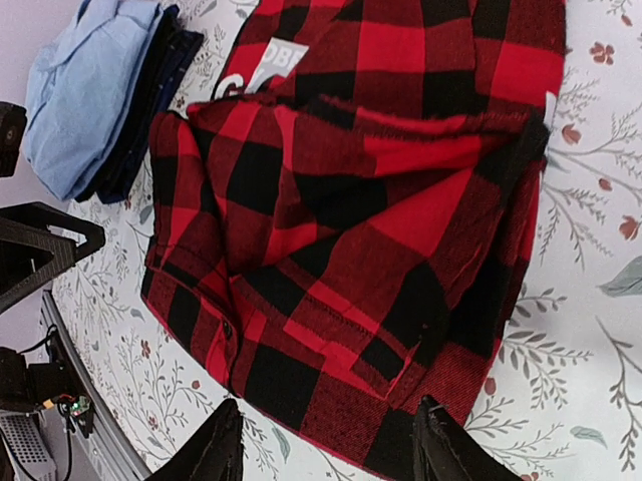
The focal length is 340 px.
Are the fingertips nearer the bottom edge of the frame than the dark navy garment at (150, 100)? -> yes
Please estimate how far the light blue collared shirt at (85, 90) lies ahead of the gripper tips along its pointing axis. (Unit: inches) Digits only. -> 10.1
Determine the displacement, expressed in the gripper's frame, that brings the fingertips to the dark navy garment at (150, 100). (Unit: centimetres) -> 18.2 left, 8.7 up, 28.2 forward
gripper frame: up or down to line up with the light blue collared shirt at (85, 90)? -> up
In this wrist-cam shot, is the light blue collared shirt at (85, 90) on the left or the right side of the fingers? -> left
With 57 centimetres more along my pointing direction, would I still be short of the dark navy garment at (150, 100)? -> no
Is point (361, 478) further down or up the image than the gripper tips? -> down
